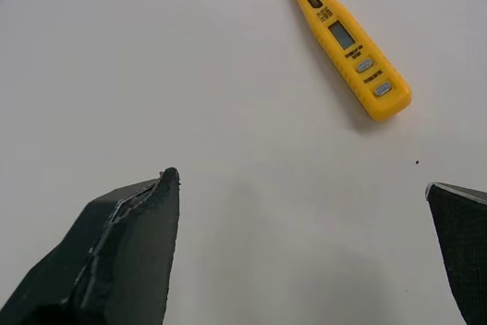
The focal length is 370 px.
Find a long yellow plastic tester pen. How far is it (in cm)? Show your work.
Position in the image: (380, 88)
Edge pixels: (330, 57), (364, 32)
Size in the image = √((364 - 330)² + (57 - 32)²) = 42 px
Physical size ≈ 1.8 cm
Distance from the camera = focal length × physical size / size in the image = 370 × 1.8 / 42 = 15.9 cm
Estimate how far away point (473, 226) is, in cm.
7.6
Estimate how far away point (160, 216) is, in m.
0.08
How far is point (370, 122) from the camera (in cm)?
15.1
